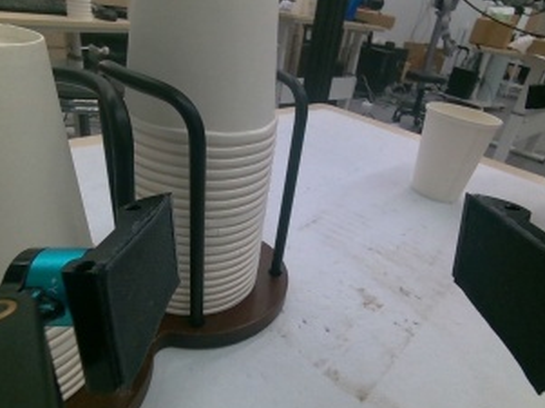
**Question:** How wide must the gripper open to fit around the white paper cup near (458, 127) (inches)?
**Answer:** Roughly 2.3 in.

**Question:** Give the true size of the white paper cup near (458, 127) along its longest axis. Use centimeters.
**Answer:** Roughly 10.1 cm.

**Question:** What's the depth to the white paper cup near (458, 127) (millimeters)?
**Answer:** Roughly 378 mm.

